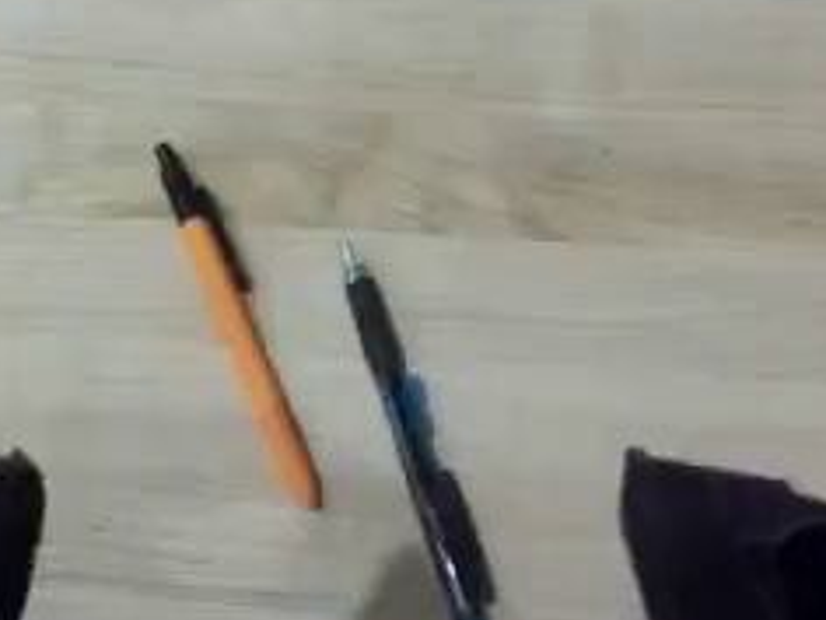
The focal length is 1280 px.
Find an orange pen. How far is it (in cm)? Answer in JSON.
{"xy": [236, 338], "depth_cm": 45.1}
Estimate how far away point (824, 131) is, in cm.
44.1
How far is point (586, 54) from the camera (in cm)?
46.1
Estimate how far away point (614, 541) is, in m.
0.422
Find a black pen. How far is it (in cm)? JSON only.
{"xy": [411, 446], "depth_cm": 43.6}
